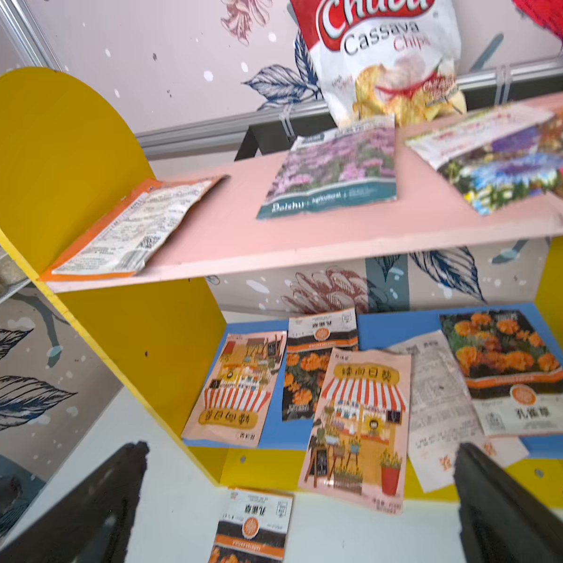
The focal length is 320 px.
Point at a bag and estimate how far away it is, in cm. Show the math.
Location: (383, 48)
Endpoints: (313, 62), (455, 61)
Apparent span = sqrt((455 - 313)**2 + (62 - 61)**2) = 142 px
Physical span ~ 16.0 cm
Distance = focal length * physical span / apparent span = 320 * 16.0 / 142 = 36.1 cm
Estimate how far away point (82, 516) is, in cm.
7.2
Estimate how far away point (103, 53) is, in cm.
55.9
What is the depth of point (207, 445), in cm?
41.4
